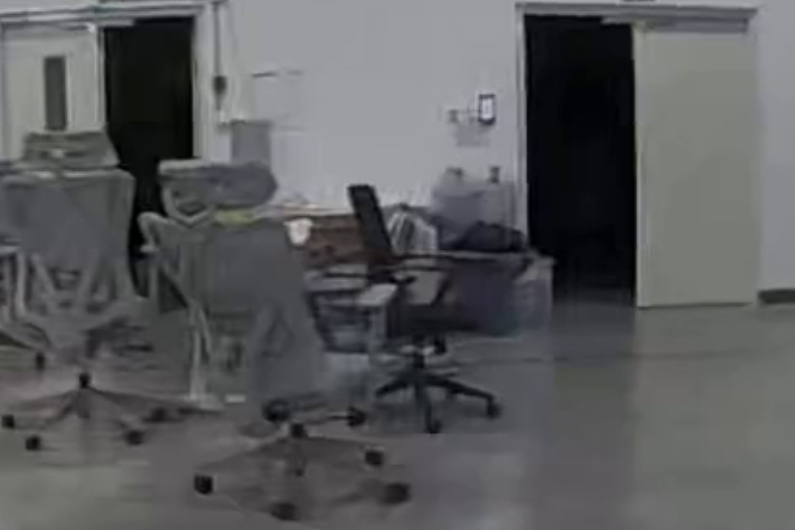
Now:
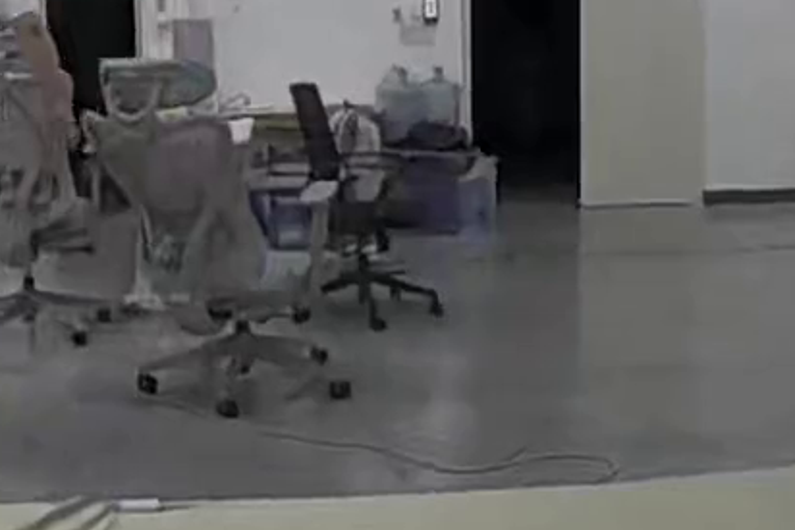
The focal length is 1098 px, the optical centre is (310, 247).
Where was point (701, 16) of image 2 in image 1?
[757, 115]
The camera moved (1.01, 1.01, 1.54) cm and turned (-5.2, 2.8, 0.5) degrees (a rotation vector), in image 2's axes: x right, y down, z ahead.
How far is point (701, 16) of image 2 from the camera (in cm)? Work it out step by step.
Same point in image 1: (757, 115)
Lens distortion: too large to triangulate
Depth ≈ 676.4 cm
